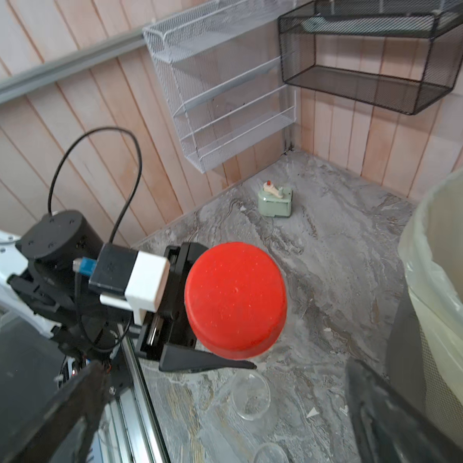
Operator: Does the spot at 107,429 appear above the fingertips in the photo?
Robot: no
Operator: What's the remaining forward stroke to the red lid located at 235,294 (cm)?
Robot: approximately 5.8 cm
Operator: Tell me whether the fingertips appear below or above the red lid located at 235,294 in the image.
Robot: below
